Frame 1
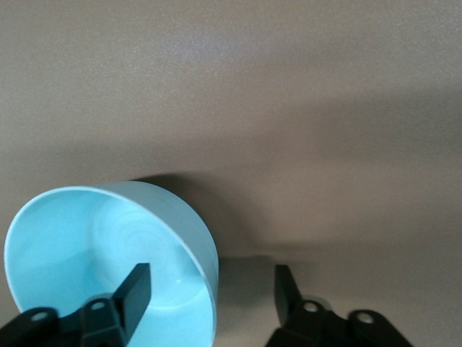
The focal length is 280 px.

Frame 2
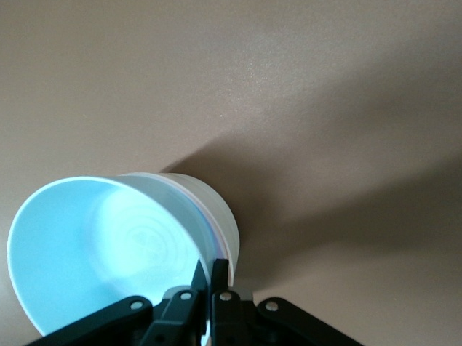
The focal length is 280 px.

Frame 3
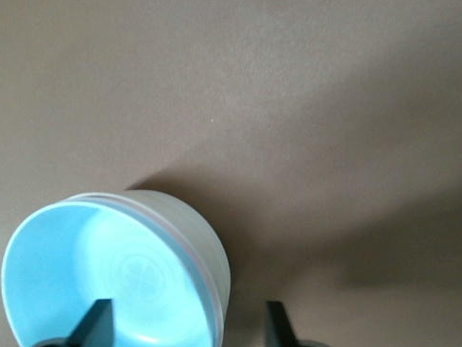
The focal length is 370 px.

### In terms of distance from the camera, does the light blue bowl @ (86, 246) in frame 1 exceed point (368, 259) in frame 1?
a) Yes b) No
a

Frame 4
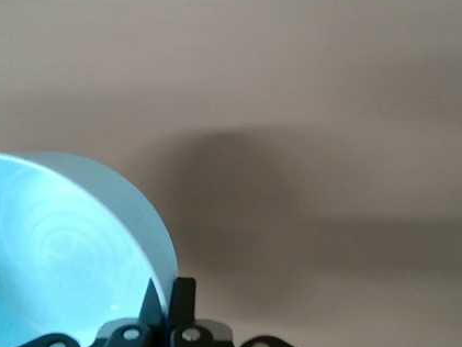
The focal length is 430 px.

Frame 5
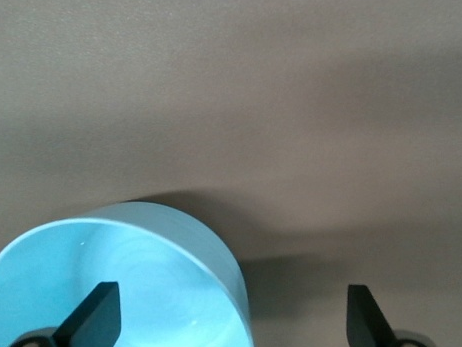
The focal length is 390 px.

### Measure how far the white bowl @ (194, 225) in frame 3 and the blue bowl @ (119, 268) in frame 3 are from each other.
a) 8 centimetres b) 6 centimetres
b

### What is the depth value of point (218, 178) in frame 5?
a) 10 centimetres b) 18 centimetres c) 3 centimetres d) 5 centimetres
b

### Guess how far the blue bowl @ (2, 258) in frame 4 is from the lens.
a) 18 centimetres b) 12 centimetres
a

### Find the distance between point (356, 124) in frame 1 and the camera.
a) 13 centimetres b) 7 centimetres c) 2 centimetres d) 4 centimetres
a

